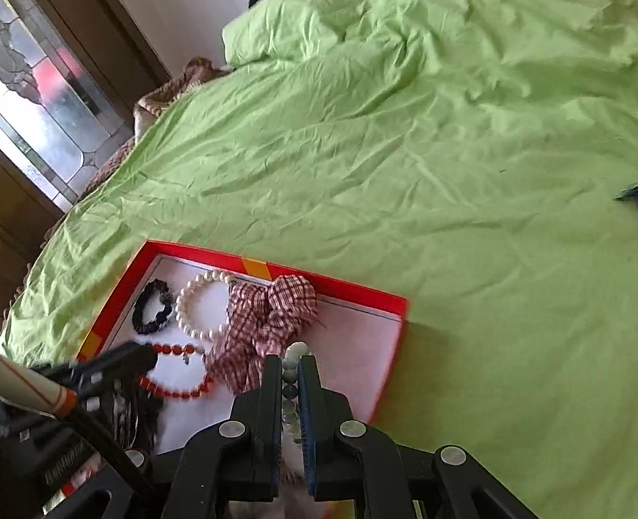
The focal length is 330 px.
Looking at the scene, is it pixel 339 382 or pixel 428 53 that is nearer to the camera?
pixel 339 382

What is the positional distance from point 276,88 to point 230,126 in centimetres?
8.5

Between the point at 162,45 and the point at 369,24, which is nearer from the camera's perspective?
the point at 369,24

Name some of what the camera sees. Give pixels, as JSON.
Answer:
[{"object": "red bead bracelet", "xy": [176, 372]}]

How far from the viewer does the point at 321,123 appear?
385 millimetres

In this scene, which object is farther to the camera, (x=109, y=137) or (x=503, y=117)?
(x=109, y=137)

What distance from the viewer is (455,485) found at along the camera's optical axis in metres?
0.06

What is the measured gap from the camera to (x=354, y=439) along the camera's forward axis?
75mm

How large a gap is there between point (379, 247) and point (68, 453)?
0.25 metres

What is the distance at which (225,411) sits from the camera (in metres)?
0.21

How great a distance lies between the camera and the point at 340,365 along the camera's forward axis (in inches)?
8.49

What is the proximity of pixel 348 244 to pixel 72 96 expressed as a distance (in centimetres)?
99.8

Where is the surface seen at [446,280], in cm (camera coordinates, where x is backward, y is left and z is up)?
(-23.4, -9.7, -1.5)

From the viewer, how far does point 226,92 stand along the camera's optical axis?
46.7 cm

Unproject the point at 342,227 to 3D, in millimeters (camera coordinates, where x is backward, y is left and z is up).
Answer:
(-290, -21, 29)

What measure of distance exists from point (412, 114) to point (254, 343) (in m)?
0.32

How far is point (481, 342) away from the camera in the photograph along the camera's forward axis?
0.655 ft

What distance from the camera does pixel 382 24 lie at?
36.2cm
